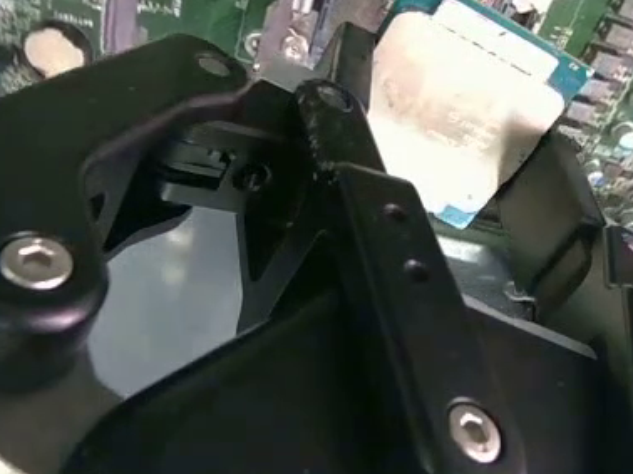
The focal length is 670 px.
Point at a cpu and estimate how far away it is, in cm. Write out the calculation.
Pixel: (458, 104)
Opposite edges: (372, 55), (529, 153)
Size in the image = sqrt((529 - 372)**2 + (153 - 55)**2) = 185 px
Actual size ~ 4.2 cm
Depth = focal length * actual size / size in the image = 670 * 4.2 / 185 = 15.2 cm
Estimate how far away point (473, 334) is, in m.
0.074
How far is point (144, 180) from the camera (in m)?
0.099
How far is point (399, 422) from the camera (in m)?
0.062
